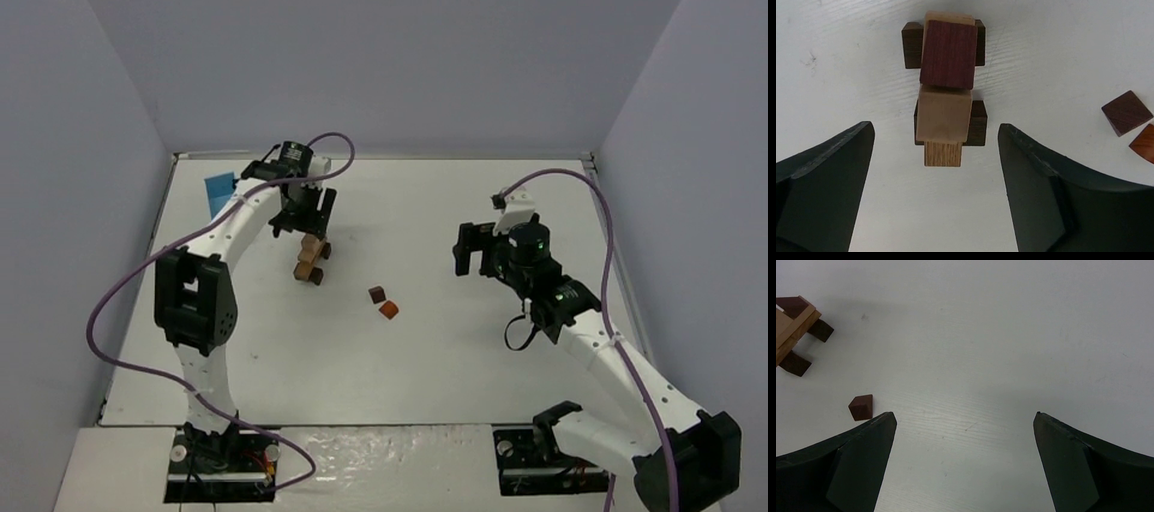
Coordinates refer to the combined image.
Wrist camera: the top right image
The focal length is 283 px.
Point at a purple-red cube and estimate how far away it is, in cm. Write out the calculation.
Location: (949, 52)
Opposite edges: (924, 52), (975, 57)
Size in the image = sqrt((975 - 924)^2 + (57 - 52)^2) = 51 px
True size: about 2.9 cm
Distance from the camera = focal length * true size / size in the image = 283 * 2.9 / 51 = 16.1 cm
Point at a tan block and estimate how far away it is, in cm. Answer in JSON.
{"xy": [944, 117], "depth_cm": 16.0}
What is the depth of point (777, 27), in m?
0.227
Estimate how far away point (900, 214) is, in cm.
31.2
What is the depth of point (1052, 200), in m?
0.075
